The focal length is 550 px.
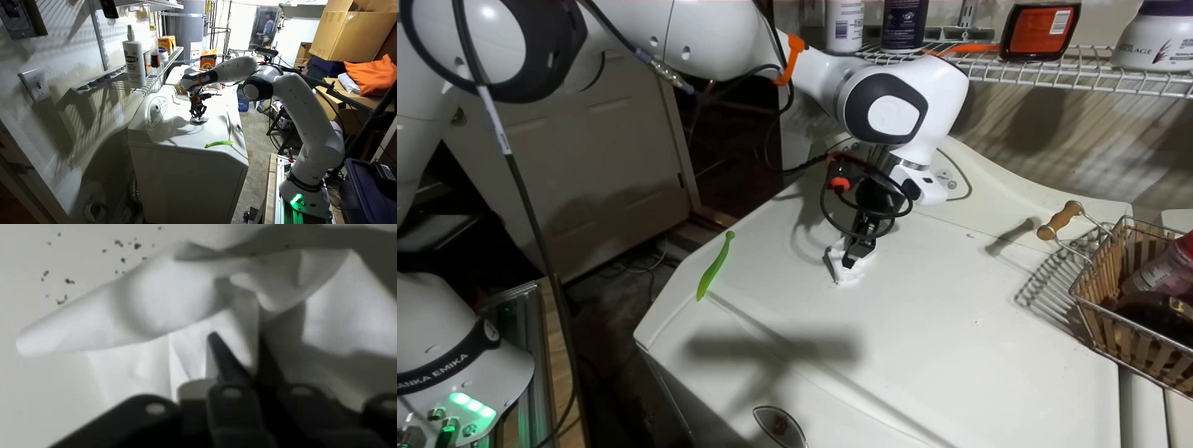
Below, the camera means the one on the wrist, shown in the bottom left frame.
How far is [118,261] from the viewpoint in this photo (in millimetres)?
178

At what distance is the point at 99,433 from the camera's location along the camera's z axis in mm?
112

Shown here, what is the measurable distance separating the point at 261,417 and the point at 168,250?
0.202 ft

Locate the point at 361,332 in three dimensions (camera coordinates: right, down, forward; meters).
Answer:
(0.045, -0.001, 0.159)

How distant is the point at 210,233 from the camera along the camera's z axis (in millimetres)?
175

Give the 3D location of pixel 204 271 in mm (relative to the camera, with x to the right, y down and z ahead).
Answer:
(1, -18, 151)

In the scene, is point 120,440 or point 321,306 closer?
point 120,440

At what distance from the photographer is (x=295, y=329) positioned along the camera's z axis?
163 millimetres

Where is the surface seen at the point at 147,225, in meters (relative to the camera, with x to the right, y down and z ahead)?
(-0.016, -0.036, 0.176)

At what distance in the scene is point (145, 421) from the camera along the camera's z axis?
116 mm

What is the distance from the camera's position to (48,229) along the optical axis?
7.03 inches

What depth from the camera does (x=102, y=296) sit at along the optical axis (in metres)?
0.159

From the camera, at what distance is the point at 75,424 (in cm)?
18.3

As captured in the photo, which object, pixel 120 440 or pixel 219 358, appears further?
pixel 219 358

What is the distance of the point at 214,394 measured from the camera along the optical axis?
13.1cm

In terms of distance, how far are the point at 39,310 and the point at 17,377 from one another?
0.080ft

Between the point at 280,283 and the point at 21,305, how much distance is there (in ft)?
0.284

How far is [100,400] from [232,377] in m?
0.059
